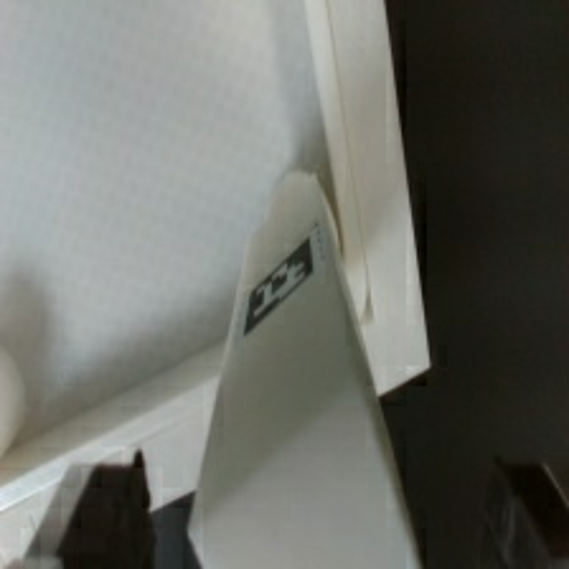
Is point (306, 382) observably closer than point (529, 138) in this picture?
Yes

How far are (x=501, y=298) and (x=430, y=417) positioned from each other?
0.160ft

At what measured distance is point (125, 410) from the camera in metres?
0.192

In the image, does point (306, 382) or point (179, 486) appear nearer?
point (306, 382)

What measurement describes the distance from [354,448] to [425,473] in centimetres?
17.1

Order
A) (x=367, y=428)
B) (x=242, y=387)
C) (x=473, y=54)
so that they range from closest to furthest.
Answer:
(x=367, y=428) → (x=242, y=387) → (x=473, y=54)

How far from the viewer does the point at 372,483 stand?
6.5cm

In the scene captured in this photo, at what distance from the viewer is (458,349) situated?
20.5cm

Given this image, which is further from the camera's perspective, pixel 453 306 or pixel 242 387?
pixel 453 306

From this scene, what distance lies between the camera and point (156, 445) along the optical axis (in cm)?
18.5

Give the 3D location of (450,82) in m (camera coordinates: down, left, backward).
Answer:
(-0.051, -0.074, -0.184)

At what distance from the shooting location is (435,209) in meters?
0.193

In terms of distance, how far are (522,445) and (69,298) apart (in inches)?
9.33

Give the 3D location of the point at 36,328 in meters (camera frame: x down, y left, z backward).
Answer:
(0.014, 0.126, -0.202)

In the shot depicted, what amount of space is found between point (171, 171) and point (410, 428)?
14.2cm

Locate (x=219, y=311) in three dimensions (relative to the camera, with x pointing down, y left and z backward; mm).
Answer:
(9, 35, -201)

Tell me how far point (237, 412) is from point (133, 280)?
138mm

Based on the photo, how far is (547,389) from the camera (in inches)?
8.22

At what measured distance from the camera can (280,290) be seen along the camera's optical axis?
105 millimetres

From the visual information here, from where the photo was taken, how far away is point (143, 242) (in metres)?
0.195

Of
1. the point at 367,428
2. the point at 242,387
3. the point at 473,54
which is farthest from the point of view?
the point at 473,54

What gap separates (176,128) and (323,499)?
0.147 metres

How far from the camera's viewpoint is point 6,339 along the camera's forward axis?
0.203 meters
